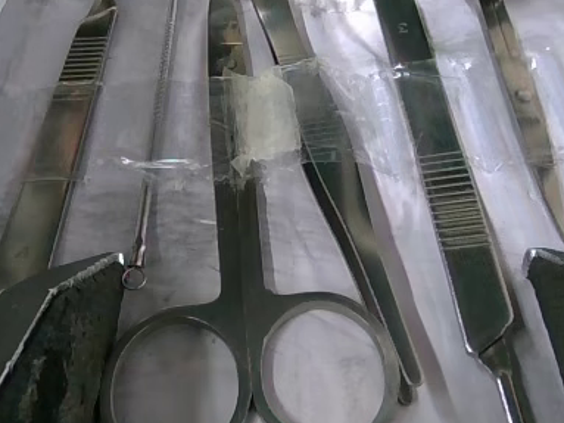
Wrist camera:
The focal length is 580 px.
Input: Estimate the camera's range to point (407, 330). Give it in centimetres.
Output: ~9.5 cm
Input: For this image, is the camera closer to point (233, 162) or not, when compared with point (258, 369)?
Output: no
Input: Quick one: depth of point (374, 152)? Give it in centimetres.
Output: ~12.0 cm
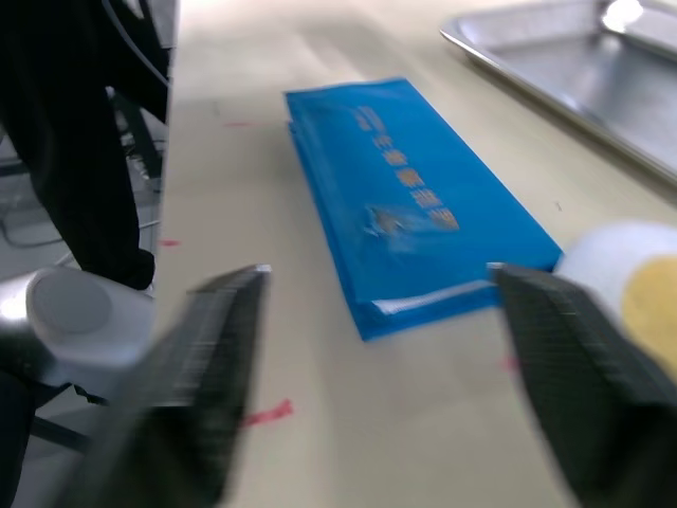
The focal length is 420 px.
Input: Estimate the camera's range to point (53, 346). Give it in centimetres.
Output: ~30.4 cm
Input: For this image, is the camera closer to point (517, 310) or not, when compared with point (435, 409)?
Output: yes
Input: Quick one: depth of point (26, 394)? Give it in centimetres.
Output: ~27.8 cm
